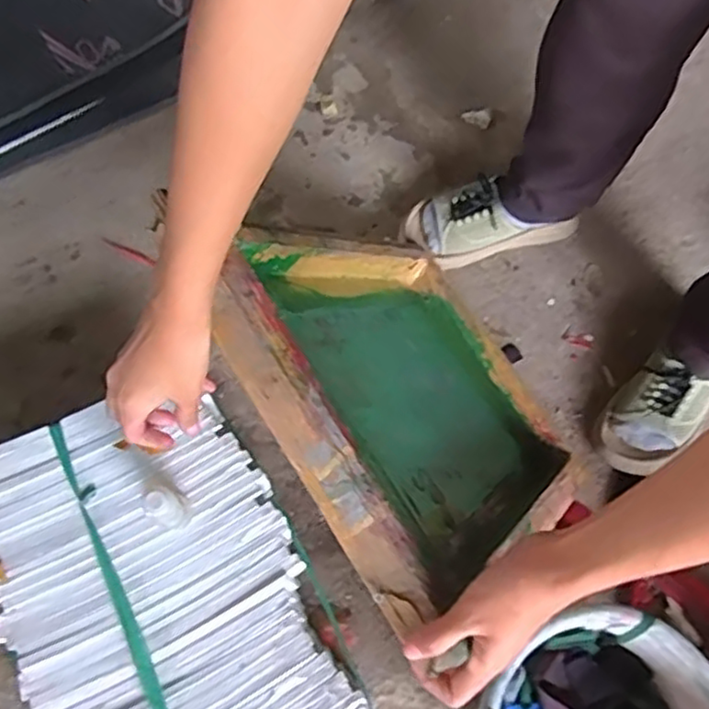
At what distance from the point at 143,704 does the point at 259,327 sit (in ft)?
1.291

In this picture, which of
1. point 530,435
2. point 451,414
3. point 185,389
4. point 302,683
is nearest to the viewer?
point 185,389

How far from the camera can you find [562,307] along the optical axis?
894 mm

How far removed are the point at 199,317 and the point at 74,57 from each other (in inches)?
28.39

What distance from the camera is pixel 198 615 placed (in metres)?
0.646

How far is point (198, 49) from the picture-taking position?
0.298 metres

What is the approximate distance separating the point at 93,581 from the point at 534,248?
2.215ft

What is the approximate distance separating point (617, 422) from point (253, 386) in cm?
51.9

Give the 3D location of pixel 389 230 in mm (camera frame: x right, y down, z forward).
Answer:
(49, -171, 926)

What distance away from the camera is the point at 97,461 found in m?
0.687

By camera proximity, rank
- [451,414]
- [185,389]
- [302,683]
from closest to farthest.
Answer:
[185,389]
[302,683]
[451,414]

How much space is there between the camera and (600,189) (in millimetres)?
780

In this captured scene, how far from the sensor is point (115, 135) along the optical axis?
934mm

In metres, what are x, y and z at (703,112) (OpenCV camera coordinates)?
(0.514, -0.357, 0.995)

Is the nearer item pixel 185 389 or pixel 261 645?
pixel 185 389

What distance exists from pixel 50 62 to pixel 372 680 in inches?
36.24

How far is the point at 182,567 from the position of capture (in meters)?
0.660

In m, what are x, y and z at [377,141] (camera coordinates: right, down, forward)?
(0.032, -0.306, 0.970)

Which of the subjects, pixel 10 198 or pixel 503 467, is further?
pixel 10 198

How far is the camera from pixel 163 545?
0.665 m

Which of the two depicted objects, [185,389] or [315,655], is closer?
[185,389]

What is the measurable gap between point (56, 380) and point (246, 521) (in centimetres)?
33.1

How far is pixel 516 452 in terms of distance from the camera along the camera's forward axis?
2.451ft
